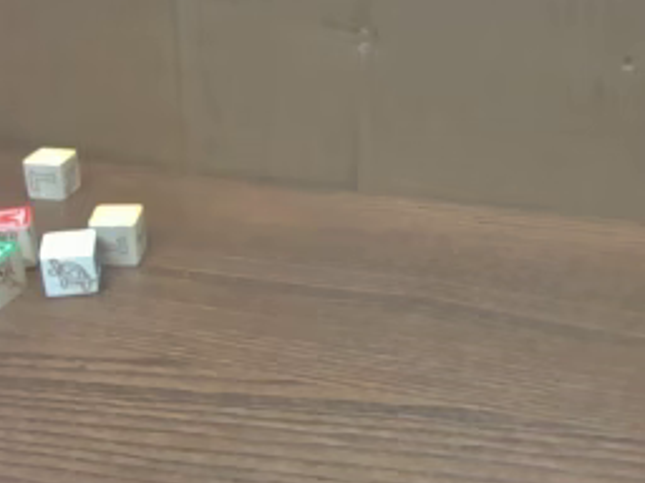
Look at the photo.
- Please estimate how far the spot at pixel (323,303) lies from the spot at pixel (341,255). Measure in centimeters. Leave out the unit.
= 6
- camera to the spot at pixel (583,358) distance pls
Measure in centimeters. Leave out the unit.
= 44
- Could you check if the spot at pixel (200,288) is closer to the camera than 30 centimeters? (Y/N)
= N.
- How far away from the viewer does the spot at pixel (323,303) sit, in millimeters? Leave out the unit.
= 499
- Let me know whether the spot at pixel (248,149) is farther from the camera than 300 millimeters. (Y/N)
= Y.
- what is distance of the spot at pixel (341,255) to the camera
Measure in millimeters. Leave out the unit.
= 554
